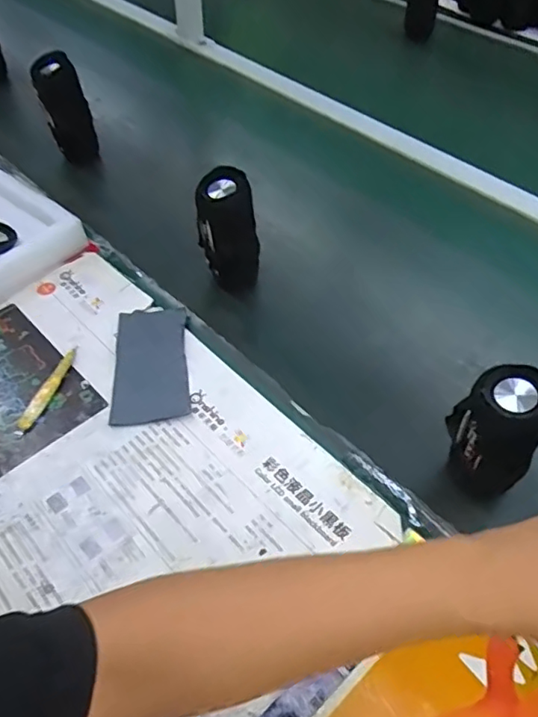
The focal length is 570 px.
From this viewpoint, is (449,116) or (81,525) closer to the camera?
(81,525)

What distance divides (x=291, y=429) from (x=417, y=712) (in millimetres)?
269

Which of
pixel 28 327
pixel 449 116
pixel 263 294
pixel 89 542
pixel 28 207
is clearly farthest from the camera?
pixel 449 116

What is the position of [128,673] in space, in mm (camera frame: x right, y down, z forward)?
(-81, 181, 326)

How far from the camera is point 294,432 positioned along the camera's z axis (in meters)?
0.589

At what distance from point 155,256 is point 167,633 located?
0.708 meters

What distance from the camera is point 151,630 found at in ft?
1.103

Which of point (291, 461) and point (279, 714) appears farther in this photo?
point (291, 461)

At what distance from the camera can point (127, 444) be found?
0.580 meters

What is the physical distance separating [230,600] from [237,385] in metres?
0.310

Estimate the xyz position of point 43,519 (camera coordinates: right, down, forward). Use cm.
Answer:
(-21.2, 15.1, 53.2)

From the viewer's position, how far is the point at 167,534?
522mm

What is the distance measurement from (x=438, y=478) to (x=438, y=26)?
114.5cm

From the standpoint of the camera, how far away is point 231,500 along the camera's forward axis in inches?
21.42

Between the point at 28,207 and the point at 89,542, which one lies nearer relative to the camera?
the point at 89,542

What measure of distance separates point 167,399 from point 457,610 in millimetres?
365

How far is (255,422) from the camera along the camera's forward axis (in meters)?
0.596

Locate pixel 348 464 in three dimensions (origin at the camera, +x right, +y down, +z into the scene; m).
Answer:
(0.079, 0.106, 0.562)

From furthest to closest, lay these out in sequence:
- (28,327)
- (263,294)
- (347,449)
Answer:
1. (263,294)
2. (28,327)
3. (347,449)

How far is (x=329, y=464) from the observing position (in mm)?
563

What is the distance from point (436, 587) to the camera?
13.41 inches

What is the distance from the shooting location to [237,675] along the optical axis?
0.341 metres

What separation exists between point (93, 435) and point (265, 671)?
0.322 metres
